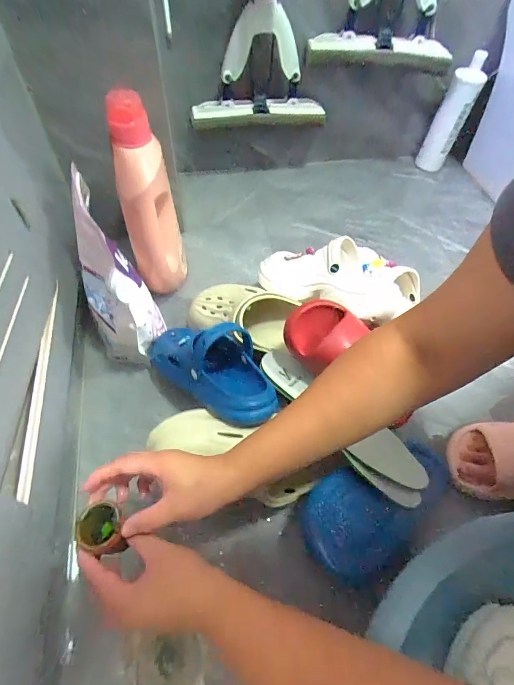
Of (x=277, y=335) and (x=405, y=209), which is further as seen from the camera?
(x=405, y=209)

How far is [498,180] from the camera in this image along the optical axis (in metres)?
0.990

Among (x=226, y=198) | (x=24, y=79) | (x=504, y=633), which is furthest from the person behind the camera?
(x=226, y=198)

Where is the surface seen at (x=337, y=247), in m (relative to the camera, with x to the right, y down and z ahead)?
(0.137, -0.161, 0.609)

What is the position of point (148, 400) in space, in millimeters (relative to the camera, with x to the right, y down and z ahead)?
(-189, 101, 627)

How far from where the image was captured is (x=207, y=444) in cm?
45.1

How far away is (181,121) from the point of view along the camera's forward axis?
2.892ft

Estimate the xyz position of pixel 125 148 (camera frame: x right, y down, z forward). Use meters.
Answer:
(-0.203, -0.301, 0.559)

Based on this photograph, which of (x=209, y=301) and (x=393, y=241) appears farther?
(x=393, y=241)

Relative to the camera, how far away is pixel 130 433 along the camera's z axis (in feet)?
1.956

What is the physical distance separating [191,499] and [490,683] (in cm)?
37.3

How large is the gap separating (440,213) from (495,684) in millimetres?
924

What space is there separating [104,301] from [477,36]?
3.394ft

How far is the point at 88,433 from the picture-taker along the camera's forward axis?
1.846ft

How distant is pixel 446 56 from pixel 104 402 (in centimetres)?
111.1

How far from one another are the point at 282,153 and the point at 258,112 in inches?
7.52

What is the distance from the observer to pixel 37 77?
499 millimetres

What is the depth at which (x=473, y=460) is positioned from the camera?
0.554 meters

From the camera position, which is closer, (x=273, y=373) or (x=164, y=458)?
(x=164, y=458)

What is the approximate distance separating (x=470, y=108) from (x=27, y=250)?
1.089 metres

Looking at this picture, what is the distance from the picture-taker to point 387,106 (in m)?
0.986

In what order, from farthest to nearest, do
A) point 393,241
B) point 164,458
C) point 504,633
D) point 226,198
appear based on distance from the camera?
1. point 226,198
2. point 393,241
3. point 504,633
4. point 164,458

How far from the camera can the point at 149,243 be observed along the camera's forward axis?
24.93 inches
